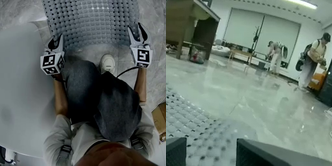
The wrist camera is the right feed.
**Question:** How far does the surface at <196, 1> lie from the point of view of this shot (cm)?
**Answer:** It's roughly 86.4 centimeters from the lens.

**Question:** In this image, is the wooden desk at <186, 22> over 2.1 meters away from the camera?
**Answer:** Nope

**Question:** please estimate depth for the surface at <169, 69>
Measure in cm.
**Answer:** That's 58.7 centimeters.

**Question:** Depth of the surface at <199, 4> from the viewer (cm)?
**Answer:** 91.9 centimeters.

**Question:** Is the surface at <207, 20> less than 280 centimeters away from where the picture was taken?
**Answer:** Yep

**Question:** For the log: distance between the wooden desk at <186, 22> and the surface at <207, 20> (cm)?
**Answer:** 63.5 centimeters or so.

